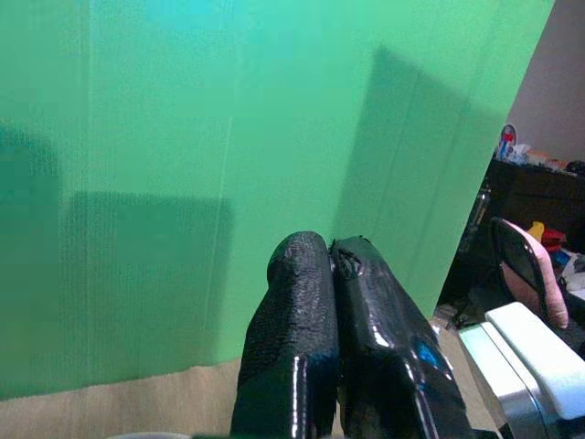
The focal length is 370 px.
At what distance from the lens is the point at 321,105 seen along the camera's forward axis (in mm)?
340

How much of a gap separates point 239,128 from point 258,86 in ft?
0.121

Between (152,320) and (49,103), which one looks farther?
(152,320)

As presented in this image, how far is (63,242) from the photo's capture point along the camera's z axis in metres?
0.280

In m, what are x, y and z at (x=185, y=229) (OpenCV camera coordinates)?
(-0.096, 0.007, 0.324)

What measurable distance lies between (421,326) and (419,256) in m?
0.457

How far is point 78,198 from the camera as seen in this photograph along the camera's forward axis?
273 mm

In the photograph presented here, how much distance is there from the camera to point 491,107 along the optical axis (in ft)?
1.488

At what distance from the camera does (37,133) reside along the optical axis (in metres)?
0.245

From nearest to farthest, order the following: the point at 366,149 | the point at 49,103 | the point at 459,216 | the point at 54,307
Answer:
the point at 49,103
the point at 54,307
the point at 366,149
the point at 459,216

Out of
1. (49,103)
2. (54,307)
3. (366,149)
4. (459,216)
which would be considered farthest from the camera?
(459,216)

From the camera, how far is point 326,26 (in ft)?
1.024

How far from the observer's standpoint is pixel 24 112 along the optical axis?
23.7 centimetres

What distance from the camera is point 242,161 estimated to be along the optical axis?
1.063 ft

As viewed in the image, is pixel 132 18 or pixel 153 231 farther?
pixel 153 231

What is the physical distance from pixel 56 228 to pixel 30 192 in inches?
1.22

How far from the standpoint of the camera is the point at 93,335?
322mm

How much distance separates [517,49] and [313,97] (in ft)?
0.935

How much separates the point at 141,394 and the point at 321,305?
1.196 ft

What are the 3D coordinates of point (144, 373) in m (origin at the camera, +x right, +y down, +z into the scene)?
(-0.146, 0.149, 0.362)

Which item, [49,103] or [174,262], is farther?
[174,262]

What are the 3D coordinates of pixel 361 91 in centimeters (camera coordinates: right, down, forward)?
(6.3, -12.3, 35.6)

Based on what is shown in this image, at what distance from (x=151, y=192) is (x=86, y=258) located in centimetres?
7.2
